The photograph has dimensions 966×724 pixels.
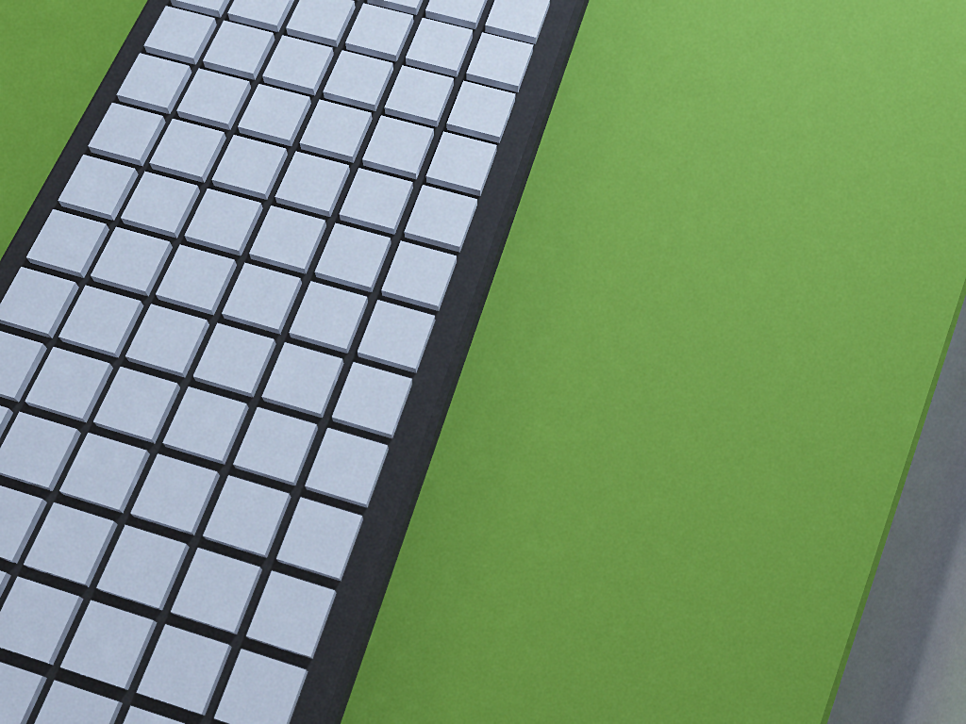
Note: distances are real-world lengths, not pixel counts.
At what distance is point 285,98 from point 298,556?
0.446ft

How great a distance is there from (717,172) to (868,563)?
0.122m

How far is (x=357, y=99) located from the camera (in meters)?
0.307

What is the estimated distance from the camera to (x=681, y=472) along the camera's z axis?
28.0 cm

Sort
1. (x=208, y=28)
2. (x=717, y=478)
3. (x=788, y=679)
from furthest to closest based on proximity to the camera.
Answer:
(x=208, y=28), (x=717, y=478), (x=788, y=679)

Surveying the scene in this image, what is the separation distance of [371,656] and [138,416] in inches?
3.31

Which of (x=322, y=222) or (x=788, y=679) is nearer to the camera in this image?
(x=788, y=679)

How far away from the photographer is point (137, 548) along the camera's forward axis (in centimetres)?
25.3

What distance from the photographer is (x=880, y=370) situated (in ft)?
0.959

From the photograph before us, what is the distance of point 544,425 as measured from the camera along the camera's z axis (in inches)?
11.21

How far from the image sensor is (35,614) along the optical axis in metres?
0.246

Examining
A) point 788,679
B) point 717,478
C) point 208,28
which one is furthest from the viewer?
point 208,28

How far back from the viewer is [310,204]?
29.3cm

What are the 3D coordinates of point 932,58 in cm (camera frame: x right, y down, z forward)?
(14.4, -9.7, 33.7)

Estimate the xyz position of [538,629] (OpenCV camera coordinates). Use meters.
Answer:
(0.014, 0.067, 0.263)

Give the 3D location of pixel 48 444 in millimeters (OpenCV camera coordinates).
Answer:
(-109, 21, 264)

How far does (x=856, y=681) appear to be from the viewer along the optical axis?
32.2cm

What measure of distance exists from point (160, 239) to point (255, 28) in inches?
3.00

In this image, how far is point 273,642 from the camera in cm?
24.4

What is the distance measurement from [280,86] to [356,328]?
85 millimetres

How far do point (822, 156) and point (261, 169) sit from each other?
168 millimetres

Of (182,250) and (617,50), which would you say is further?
(617,50)
